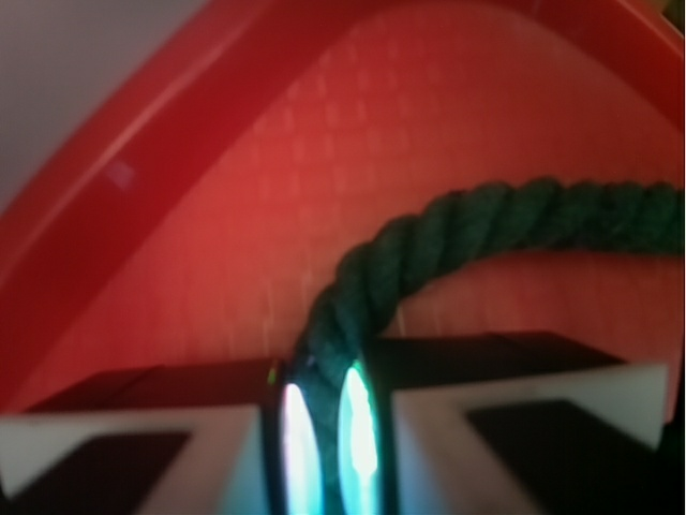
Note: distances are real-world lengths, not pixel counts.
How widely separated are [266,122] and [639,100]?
8.7 cm

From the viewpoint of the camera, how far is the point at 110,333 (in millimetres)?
70

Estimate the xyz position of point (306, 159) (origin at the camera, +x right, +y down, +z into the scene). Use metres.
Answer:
(-0.004, -0.022, 0.074)

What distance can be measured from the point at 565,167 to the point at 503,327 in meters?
0.04

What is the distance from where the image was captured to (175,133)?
67mm

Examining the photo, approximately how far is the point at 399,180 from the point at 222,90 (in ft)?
0.13

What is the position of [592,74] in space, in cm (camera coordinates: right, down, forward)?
(6.2, -4.4, 7.6)

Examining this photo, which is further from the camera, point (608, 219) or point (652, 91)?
point (652, 91)

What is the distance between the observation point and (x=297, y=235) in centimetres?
7.2

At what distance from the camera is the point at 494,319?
0.07m

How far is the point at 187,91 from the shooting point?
0.212ft

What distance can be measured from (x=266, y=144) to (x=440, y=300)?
48 millimetres

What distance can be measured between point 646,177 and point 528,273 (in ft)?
0.12

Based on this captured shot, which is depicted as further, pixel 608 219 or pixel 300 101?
pixel 300 101

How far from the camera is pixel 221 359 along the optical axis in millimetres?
68

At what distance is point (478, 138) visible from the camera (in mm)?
74

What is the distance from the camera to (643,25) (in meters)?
0.07

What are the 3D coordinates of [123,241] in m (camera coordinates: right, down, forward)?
(-0.041, -0.004, 0.071)

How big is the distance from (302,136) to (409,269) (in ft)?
0.12

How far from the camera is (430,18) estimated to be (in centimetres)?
8.0
